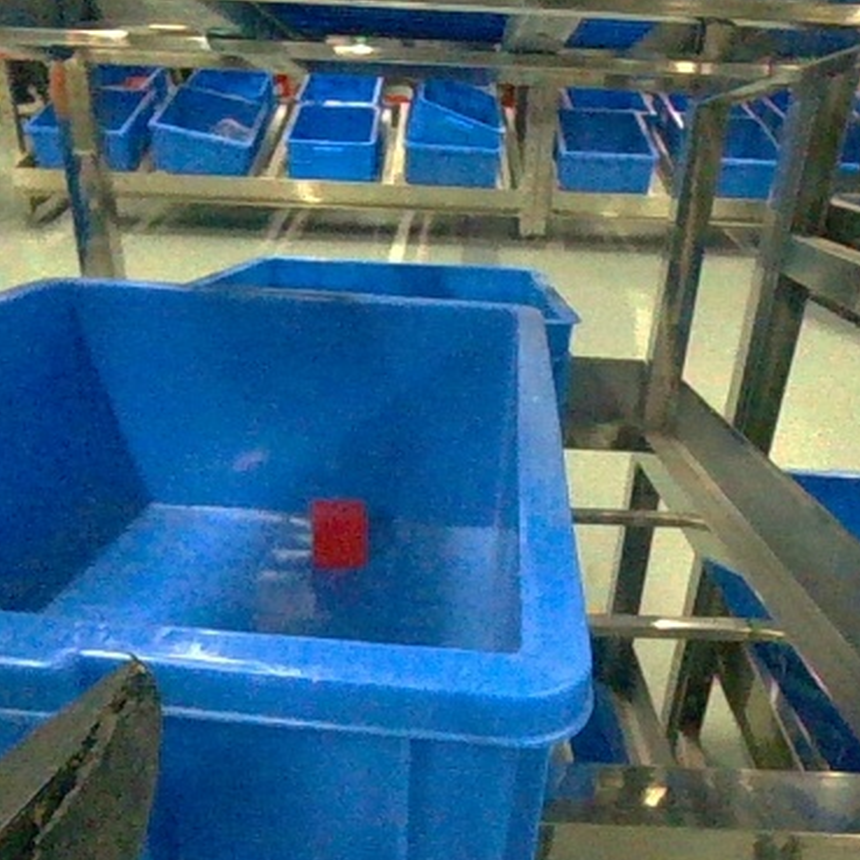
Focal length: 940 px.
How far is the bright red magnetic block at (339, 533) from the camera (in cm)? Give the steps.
Real size ≈ 4.6 cm
Opposite edges: (339, 499), (339, 567)
Size in pixels = 567 - 499 = 68 px
Distance from the camera = focal length × real size / size in pixels = 940 × 4.6 / 68 = 63.6 cm
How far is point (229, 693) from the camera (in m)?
0.209
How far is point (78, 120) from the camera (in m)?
0.969
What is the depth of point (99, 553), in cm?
63.9
